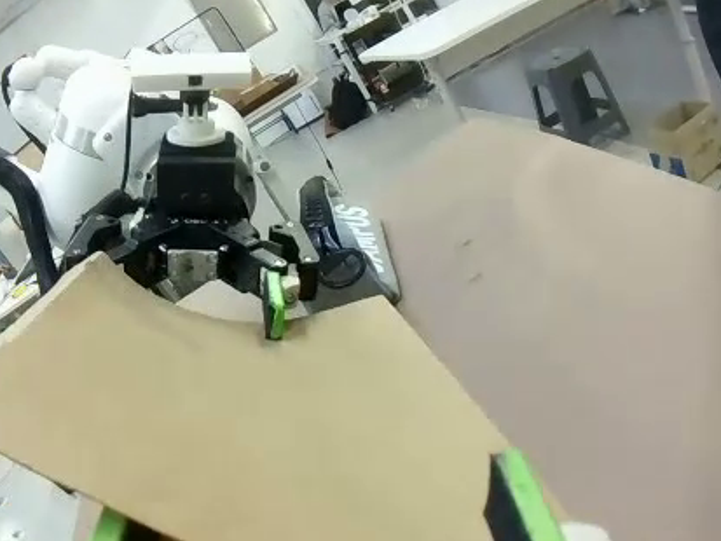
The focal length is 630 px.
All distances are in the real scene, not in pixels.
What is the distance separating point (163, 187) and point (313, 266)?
109 millimetres

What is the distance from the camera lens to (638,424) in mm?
306

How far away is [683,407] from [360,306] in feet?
0.634

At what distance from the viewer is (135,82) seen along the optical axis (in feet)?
1.185

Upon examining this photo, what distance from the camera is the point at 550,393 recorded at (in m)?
0.361

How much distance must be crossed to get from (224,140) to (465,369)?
0.223 metres

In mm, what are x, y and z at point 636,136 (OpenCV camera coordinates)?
(1150, -553, 2415)

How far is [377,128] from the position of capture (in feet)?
13.601

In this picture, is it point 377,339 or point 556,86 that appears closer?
point 377,339

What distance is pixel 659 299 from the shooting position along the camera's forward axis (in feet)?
1.231

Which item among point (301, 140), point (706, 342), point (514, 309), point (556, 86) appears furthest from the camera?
point (301, 140)

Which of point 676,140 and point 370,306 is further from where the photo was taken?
point 676,140

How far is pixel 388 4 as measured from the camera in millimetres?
4323

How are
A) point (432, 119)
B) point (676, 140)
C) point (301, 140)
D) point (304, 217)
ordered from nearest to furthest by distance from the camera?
point (304, 217) < point (676, 140) < point (432, 119) < point (301, 140)

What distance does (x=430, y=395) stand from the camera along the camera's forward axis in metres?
0.285

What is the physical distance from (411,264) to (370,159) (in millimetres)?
3107

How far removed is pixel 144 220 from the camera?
0.382m

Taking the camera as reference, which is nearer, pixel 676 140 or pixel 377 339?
pixel 377 339

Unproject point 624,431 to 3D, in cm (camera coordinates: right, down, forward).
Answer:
(14.1, 8.3, 30.7)

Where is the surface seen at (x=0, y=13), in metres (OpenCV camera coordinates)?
(-3.089, -2.316, 4.582)

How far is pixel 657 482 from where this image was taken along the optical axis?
270mm

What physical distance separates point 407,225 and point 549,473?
15.05 inches

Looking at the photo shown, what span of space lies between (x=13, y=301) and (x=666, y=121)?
2418 millimetres
